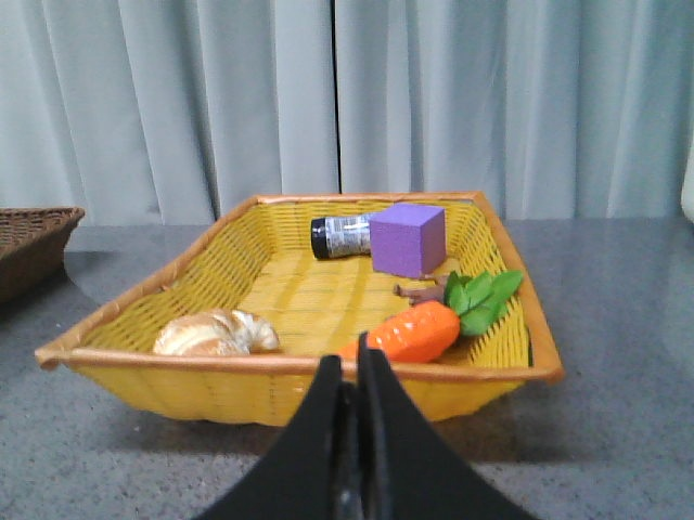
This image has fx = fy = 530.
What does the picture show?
A yellow basket with brown edges sits on a speckled grey surface in front of a pale curtain, holding several items including an orange carrot and a purple block.

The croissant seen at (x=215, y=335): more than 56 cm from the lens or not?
no

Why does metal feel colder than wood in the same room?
Metal conducts heat away from your skin faster than wood does.

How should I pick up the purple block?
Grip two opposite sides gently.

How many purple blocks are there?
There is one purple block.

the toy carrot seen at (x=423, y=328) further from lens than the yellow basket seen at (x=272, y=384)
yes

